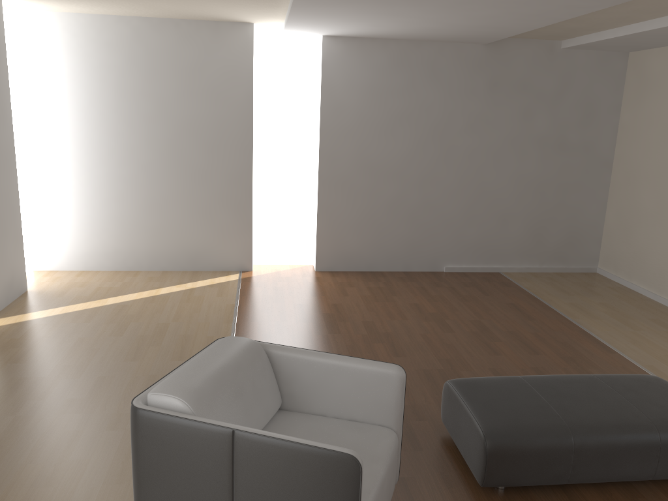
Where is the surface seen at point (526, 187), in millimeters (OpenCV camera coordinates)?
(2196, -717, 6591)

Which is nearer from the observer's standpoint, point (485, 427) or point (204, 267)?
point (485, 427)

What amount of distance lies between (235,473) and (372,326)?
2927 mm

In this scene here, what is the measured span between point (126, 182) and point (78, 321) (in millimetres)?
1828

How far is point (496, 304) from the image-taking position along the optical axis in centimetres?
557

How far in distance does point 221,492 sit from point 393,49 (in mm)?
5079

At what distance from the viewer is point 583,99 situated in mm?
6432

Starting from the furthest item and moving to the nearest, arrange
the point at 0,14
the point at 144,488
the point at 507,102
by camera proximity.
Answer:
1. the point at 507,102
2. the point at 0,14
3. the point at 144,488

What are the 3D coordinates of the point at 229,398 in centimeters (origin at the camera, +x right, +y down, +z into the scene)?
(-42, 59, 231)

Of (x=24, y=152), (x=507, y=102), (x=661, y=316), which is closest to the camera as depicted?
(x=661, y=316)

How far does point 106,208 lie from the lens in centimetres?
607

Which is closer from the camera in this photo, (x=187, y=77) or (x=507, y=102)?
(x=187, y=77)

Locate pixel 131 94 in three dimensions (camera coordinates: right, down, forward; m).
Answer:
(-2.05, -1.57, 5.84)

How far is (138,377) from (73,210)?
9.64 ft

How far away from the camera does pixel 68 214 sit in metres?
6.04

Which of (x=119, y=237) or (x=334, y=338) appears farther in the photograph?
(x=119, y=237)

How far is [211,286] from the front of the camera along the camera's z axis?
19.0ft

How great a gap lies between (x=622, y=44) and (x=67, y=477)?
5.98m

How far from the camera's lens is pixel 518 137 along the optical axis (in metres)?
6.44

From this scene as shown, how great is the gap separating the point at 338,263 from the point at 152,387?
435 cm

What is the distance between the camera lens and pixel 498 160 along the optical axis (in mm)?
6475

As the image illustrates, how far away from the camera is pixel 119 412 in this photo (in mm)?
3351

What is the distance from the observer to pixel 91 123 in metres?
5.86
